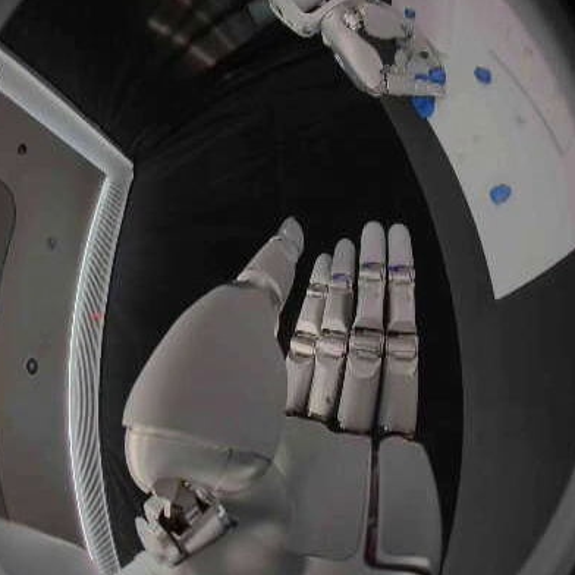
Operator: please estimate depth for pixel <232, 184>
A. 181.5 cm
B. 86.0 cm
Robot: B
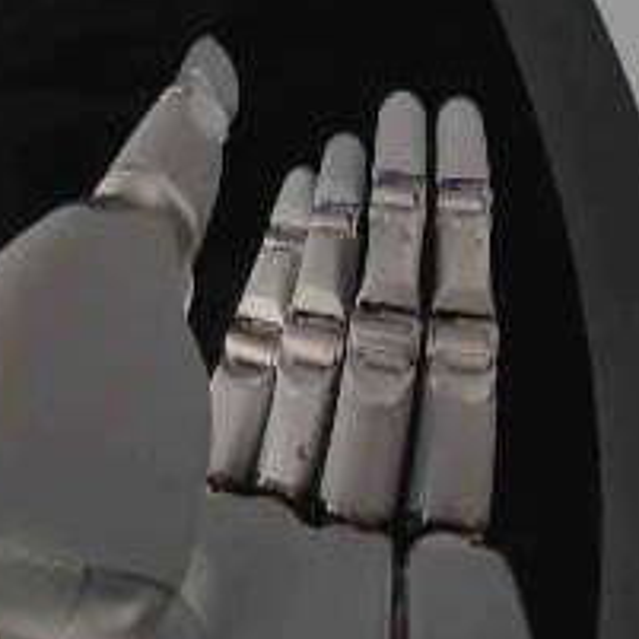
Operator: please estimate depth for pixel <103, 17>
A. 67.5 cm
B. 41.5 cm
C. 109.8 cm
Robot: A
